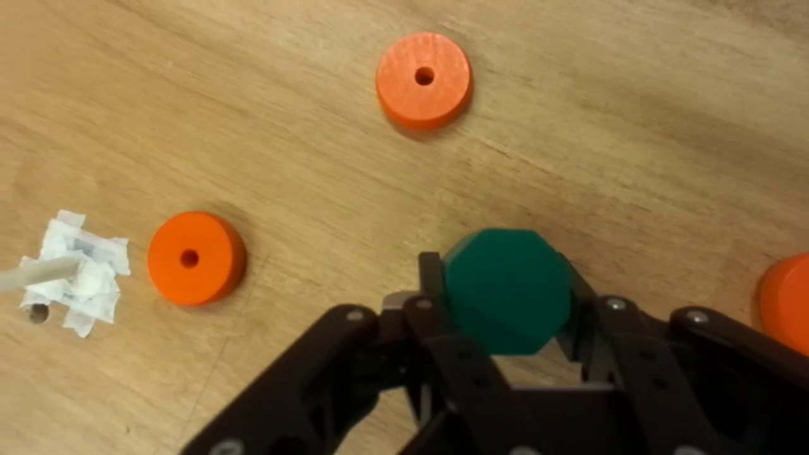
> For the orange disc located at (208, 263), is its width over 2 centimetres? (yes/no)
Yes
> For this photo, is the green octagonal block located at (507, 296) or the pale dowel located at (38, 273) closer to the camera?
green octagonal block
